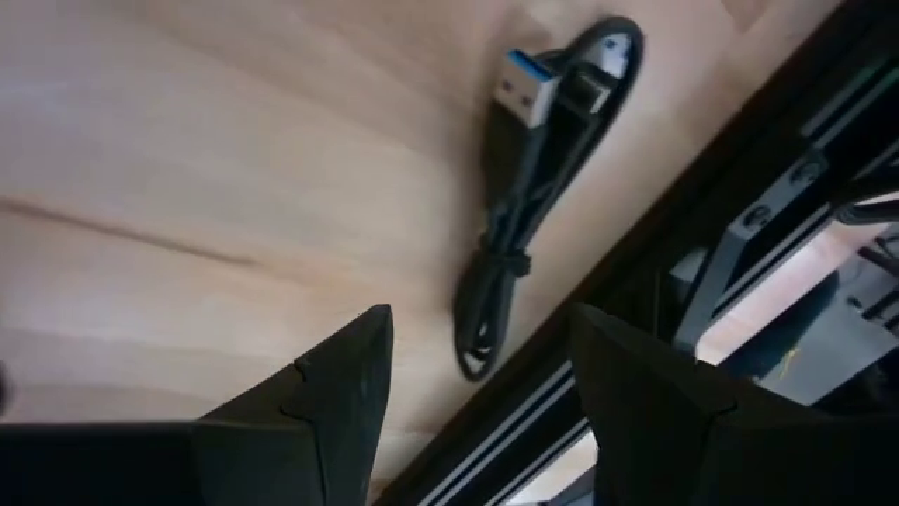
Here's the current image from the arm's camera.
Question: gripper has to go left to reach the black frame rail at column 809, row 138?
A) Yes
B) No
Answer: B

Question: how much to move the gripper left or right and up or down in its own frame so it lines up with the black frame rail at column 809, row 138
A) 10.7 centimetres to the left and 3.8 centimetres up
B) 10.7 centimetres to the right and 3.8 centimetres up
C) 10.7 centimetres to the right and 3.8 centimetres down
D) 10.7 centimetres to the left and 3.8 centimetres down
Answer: B

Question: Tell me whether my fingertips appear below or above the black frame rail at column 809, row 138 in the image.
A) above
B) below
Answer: B

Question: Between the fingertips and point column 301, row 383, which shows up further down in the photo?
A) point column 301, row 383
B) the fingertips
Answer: A

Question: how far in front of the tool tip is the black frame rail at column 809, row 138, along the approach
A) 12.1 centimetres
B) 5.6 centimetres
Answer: B

